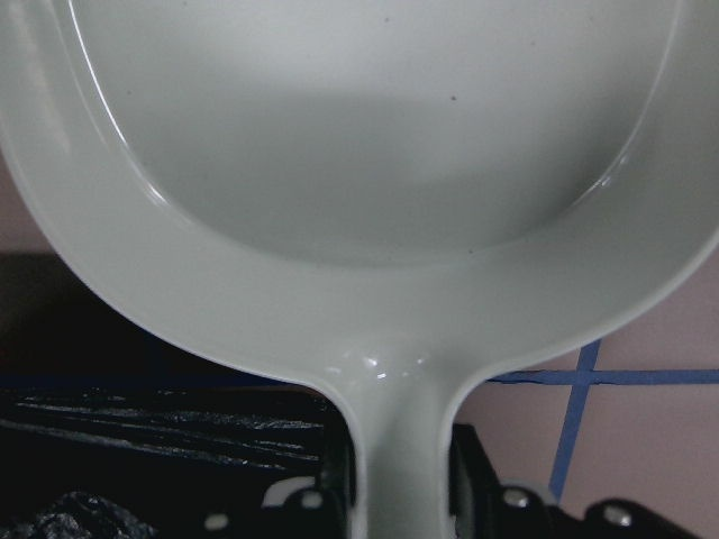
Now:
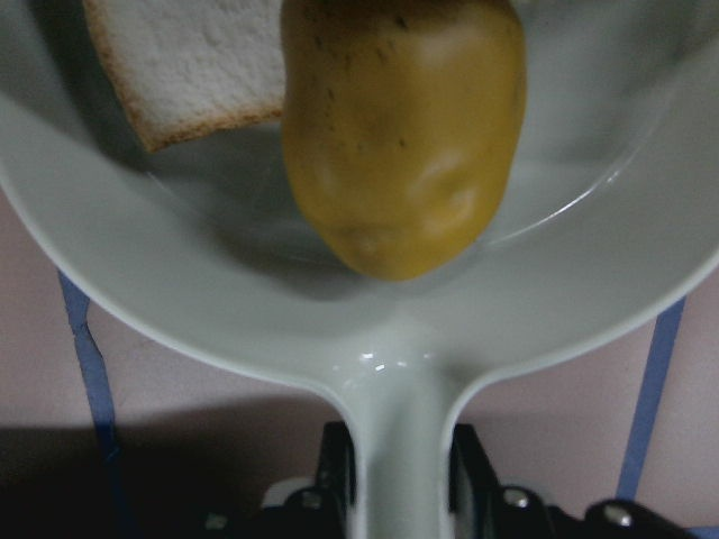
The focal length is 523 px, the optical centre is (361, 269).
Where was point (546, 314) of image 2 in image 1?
[514, 112]
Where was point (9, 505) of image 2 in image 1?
[49, 329]
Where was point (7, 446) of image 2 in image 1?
[48, 272]
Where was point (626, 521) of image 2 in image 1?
on the gripper
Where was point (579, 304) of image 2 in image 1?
[541, 102]
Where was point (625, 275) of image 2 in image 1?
[582, 76]
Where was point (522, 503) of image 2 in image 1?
on the gripper
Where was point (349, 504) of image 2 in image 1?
moved
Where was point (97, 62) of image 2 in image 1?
out of view
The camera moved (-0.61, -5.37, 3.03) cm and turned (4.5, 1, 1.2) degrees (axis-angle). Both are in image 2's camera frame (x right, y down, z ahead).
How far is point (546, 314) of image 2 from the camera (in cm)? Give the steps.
In image 1: (514, 112)
Lens distortion: small
With the camera's turn undone = (514, 112) rotated by (-4.5, -1, -1.2) degrees = (498, 154)
Disparity in y = 154 - 314 = -160 px
Pixels from centre = 154 - 269 = -115 px
Depth = (focal length * move down - pixels from centre * move ahead) / disparity = (523 * (-5.37) - (-115) * 3.03) / (-160) = (-2808.51 - (-348.45)) / (-160) = -2460.06 / (-160) = 15.4 cm
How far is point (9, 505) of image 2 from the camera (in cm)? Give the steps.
In image 1: (49, 329)
Lens distortion: small
With the camera's turn undone = (49, 329) rotated by (-4.5, -1, -1.2) degrees = (34, 379)
Disparity in y = 379 - 505 = -126 px
Pixels from centre = 379 - 269 = 110 px
Depth = (focal length * move down - pixels from centre * move ahead) / disparity = (523 * (-5.37) - 110 * 3.03) / (-126) = (-2808.51 - 333.3) / (-126) = -3141.81 / (-126) = 24.9 cm
